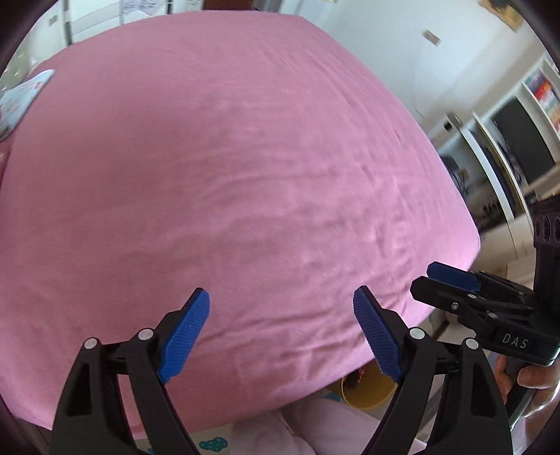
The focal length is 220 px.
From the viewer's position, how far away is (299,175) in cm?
40.7

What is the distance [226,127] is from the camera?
40.6 centimetres

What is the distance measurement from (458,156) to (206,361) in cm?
185.0

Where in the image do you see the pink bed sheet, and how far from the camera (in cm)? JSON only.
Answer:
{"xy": [228, 156], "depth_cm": 38.1}

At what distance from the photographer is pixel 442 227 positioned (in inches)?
19.03

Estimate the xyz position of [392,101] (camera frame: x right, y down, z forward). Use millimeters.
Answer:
(473, -537, 711)

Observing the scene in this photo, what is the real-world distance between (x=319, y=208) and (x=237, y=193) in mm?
149

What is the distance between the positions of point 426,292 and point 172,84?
63.8 centimetres

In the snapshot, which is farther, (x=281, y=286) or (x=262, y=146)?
(x=262, y=146)

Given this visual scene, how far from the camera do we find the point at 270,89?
495 millimetres

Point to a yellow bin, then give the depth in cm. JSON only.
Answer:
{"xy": [365, 390], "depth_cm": 61.0}

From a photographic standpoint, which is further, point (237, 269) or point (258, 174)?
point (258, 174)

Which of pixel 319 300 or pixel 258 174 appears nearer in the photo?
pixel 319 300

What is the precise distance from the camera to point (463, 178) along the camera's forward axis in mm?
1177

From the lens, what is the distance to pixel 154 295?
265 millimetres

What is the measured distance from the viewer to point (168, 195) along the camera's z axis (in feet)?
1.067

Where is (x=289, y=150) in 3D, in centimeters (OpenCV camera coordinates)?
(1.9, -15.9, 42.5)

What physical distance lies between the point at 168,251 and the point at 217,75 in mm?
486

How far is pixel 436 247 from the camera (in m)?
0.444
